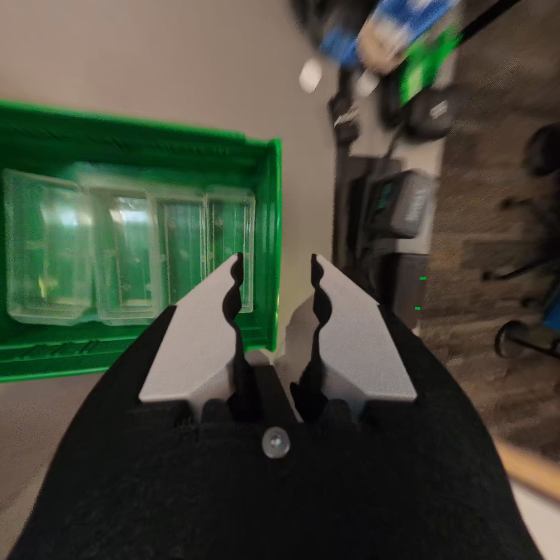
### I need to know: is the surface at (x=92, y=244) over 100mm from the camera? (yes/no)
yes

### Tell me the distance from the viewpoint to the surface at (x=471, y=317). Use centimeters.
133.4

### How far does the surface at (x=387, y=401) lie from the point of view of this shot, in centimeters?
6.1

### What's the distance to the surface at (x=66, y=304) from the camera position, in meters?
0.283

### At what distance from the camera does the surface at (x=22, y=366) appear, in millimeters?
210

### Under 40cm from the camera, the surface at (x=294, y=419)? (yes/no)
yes

